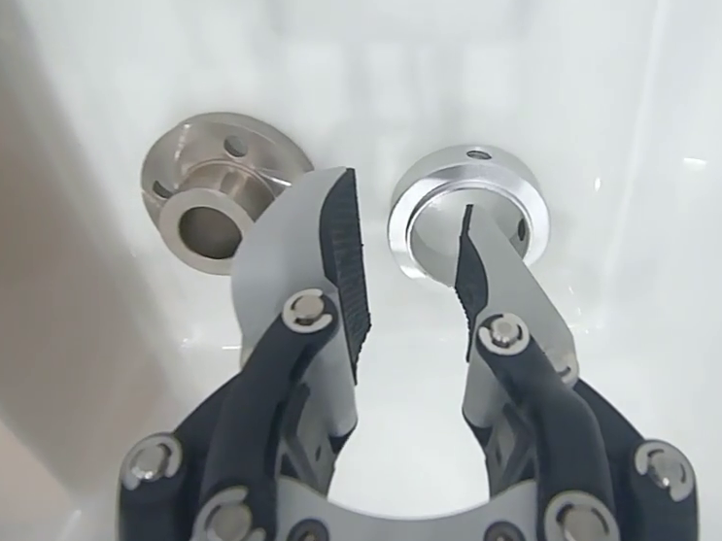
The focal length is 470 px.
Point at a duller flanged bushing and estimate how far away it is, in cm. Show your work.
Position in the image: (215, 189)
Edge pixels: (164, 242), (261, 120)
Apparent size = sqrt((261 - 164)^2 + (242 - 120)^2) = 156 px
True size: about 4.5 cm
Distance from the camera = focal length * true size / apparent size = 470 * 4.5 / 156 = 13.6 cm
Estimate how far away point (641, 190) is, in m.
0.147
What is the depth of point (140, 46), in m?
0.126
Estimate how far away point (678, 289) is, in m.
0.168
